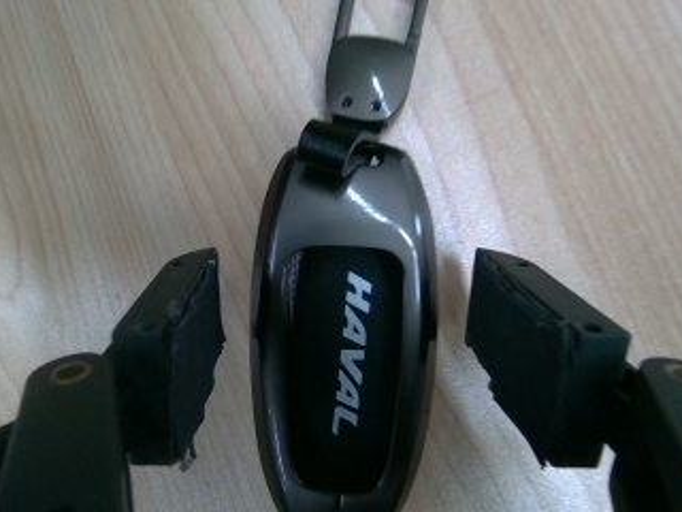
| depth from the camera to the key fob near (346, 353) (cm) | 10 |
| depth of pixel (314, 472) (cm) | 10 |
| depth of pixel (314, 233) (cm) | 8 |
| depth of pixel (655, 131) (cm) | 12 |
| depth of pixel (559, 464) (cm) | 7 |
